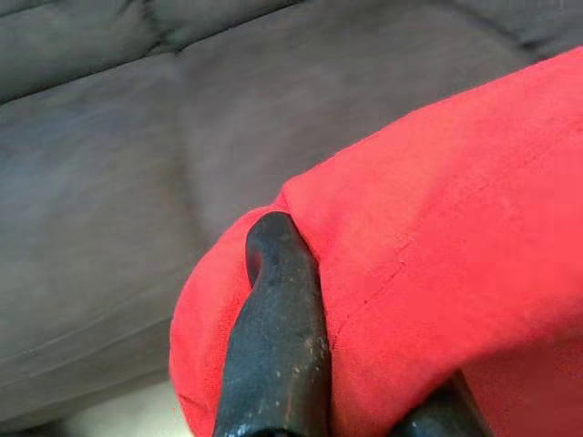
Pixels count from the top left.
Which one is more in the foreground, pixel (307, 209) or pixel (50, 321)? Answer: pixel (307, 209)
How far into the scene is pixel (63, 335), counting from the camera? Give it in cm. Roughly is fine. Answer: 40
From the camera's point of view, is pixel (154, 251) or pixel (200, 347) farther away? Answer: pixel (154, 251)
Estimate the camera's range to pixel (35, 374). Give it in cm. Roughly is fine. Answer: 42
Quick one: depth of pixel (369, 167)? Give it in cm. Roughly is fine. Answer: 7
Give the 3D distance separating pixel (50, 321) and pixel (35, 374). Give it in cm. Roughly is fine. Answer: 8
